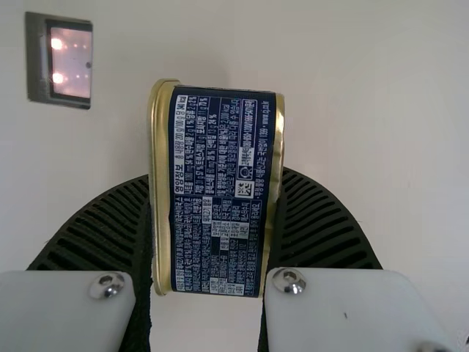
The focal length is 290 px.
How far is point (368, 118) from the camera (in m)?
0.199
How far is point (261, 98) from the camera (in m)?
0.100
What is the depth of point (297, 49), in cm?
19.2
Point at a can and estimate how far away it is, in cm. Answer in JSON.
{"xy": [223, 191], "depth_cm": 10.5}
